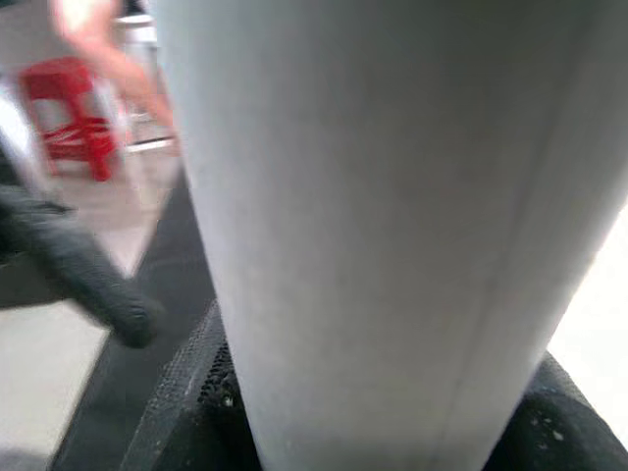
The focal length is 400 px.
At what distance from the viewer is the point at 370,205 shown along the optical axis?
1.58 inches

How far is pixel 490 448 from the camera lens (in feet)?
0.20

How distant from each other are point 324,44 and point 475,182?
0.02m

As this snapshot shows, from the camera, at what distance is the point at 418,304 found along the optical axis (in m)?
0.05

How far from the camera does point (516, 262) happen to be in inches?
1.71

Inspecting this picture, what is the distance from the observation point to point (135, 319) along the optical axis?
11.7cm

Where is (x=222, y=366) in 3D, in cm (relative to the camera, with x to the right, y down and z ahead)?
(-1.4, 2.1, 6.2)

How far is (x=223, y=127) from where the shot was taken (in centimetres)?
4.0

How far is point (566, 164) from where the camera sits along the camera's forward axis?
38 millimetres

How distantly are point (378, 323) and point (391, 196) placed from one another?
0.67 inches

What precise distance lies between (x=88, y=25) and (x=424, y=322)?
1022mm

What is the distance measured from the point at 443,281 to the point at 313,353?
0.02 meters

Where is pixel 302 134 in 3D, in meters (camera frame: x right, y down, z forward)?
(-0.001, -0.009, 0.038)

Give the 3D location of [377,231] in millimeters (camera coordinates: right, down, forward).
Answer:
(7, 0, 42)

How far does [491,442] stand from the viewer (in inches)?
2.41

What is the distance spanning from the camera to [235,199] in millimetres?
44

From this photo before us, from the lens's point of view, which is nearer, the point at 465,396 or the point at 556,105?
the point at 556,105
